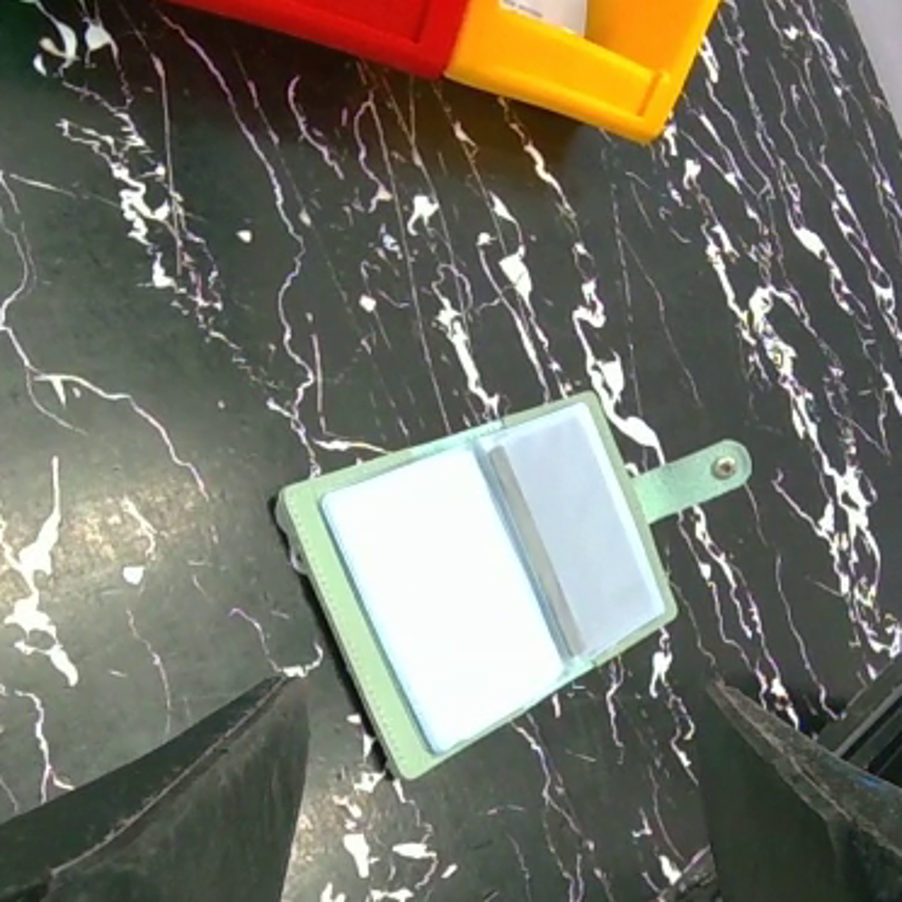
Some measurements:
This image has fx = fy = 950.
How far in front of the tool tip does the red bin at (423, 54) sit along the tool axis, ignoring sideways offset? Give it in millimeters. 290 mm in the pointing direction.
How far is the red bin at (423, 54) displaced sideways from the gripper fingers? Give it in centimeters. Best guess: 3.1 cm to the left.
